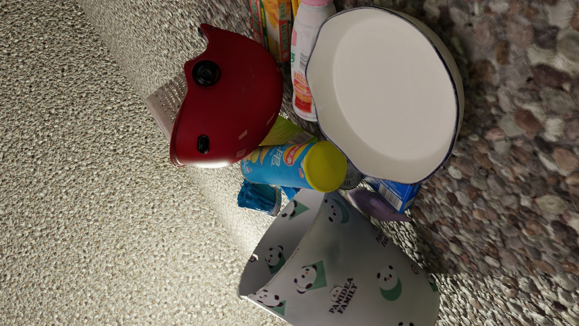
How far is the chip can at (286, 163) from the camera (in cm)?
65.3
